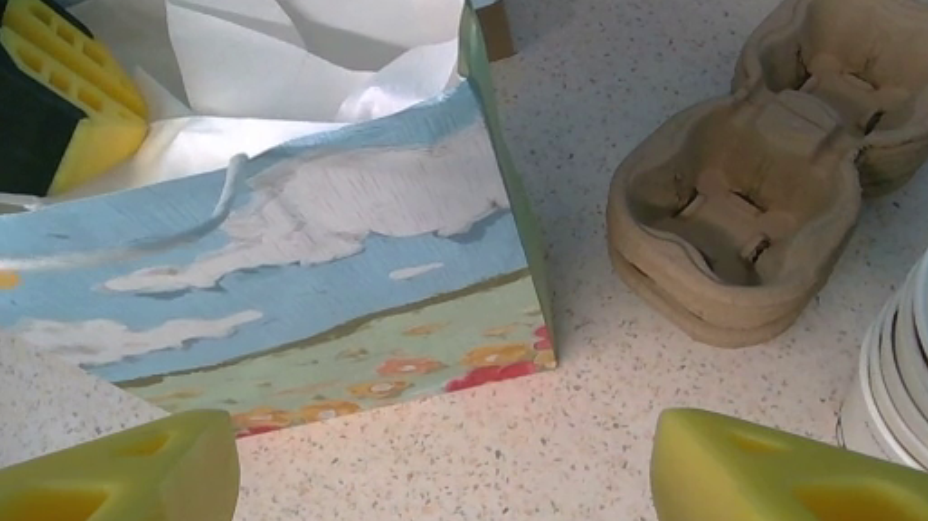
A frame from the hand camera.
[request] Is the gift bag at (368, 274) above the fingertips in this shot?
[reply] yes
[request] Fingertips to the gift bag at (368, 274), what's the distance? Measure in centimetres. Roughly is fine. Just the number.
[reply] 19
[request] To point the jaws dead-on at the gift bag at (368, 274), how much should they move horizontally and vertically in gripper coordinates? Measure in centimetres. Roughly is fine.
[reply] 3 left, 8 down
